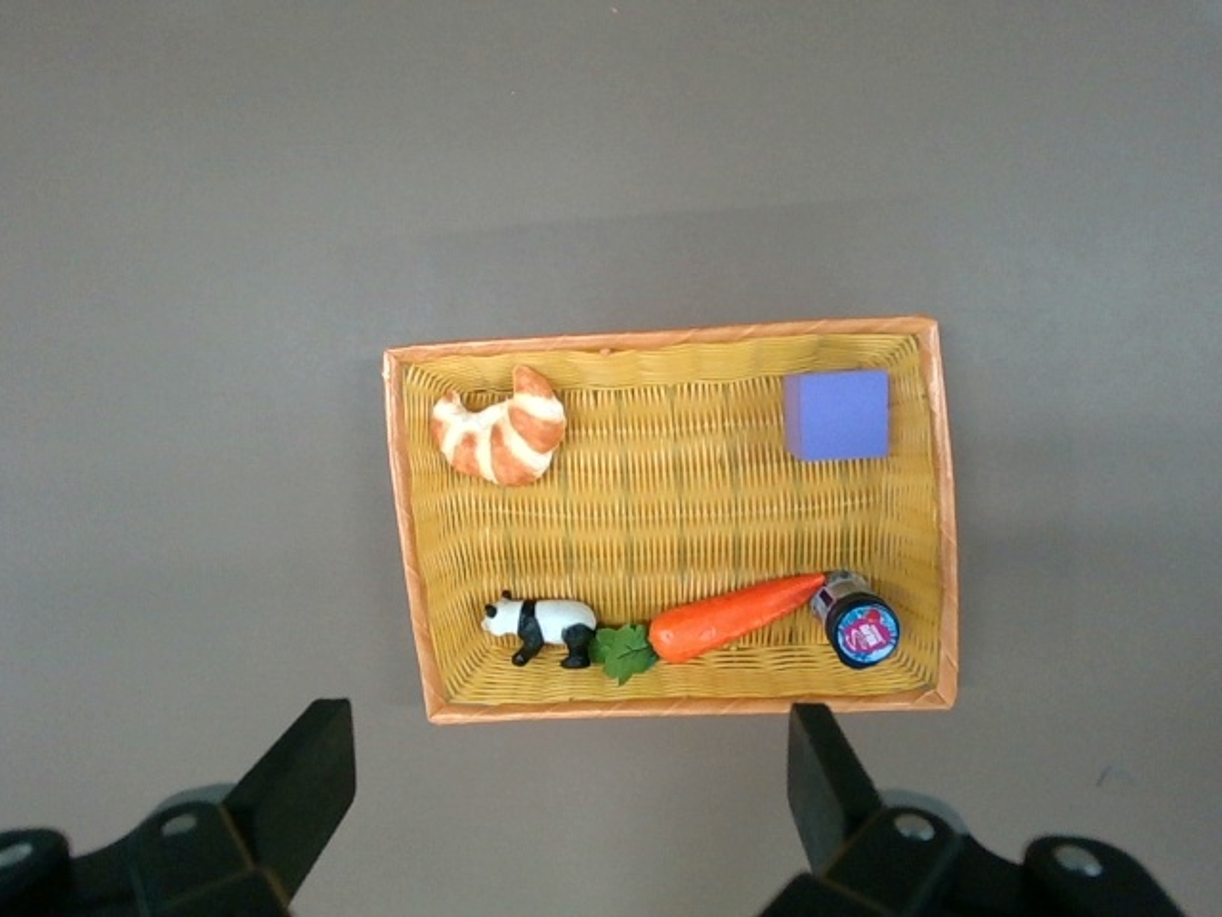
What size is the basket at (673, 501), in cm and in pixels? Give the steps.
Real size ≈ 39.8 cm
Edges: (401, 540), (954, 510)
Apparent size = √((954 − 401)² + (540 − 510)²) = 554 px
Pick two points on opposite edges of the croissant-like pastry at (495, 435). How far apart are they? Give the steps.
Real size ≈ 9.4 cm
Edges: (446, 455), (561, 409)
Apparent size = √((561 − 446)² + (455 − 409)²) = 124 px
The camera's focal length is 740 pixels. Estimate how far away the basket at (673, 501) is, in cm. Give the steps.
Depth = focal length × real size ÷ apparent size = 740 × 39.8 ÷ 554 = 53.2 cm
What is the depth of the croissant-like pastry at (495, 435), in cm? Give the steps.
Depth = focal length × real size ÷ apparent size = 740 × 9.4 ÷ 124 = 56.1 cm
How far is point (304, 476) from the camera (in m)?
0.61
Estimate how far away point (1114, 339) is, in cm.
56.4
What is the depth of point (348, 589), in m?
0.62
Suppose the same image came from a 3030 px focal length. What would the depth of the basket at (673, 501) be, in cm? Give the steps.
Depth = focal length × real size ÷ apparent size = 3030 × 39.8 ÷ 554 = 217.7 cm
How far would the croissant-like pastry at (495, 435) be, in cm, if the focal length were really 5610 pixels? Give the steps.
Depth = focal length × real size ÷ apparent size = 5610 × 9.4 ÷ 124 = 425.3 cm
